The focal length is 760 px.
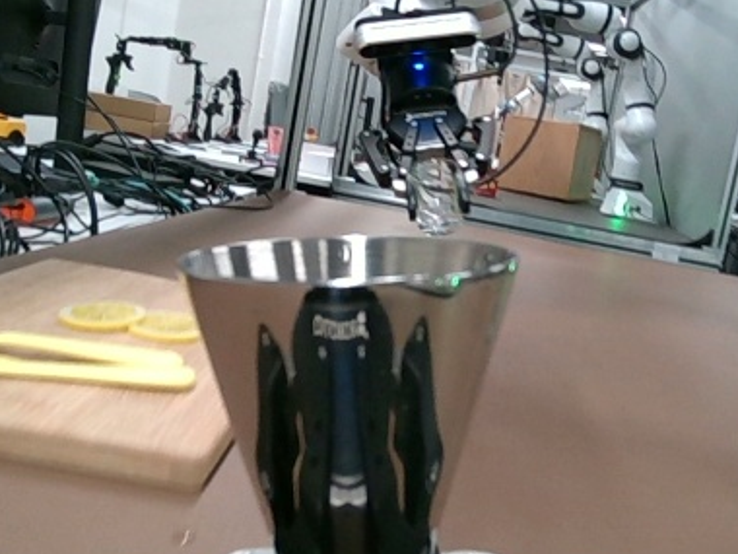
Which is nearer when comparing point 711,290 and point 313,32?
point 711,290

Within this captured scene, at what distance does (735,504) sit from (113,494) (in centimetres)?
35.4

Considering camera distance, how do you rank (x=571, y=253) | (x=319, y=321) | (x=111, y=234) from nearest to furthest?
(x=319, y=321)
(x=111, y=234)
(x=571, y=253)

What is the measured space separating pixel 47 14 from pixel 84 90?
0.422 ft

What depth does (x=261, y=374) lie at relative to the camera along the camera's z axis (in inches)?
3.97

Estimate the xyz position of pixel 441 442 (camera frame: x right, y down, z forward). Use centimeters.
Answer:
(1.0, 2.3, 10.7)

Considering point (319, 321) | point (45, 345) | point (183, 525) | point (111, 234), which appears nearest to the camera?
point (319, 321)

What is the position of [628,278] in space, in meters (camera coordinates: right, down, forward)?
(0.456, 0.003, 1.295)

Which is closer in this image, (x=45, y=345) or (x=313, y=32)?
(x=45, y=345)

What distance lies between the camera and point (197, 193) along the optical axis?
1.438 m

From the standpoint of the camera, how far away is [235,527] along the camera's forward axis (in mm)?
344

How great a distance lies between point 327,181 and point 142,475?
1.911 m

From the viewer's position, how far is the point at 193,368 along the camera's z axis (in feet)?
1.572

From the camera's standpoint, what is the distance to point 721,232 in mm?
2218

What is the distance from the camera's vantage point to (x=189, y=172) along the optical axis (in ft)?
4.757

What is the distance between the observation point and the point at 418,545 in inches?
4.28

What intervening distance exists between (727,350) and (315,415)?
0.874m

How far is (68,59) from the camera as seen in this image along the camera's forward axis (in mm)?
1203

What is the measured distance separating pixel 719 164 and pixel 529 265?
145.3 cm

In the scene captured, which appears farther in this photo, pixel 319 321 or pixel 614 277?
pixel 614 277

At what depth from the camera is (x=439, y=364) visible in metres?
0.102

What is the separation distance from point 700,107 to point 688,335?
206.0 centimetres

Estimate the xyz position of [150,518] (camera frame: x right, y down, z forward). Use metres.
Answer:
(-0.095, 0.105, 0.342)
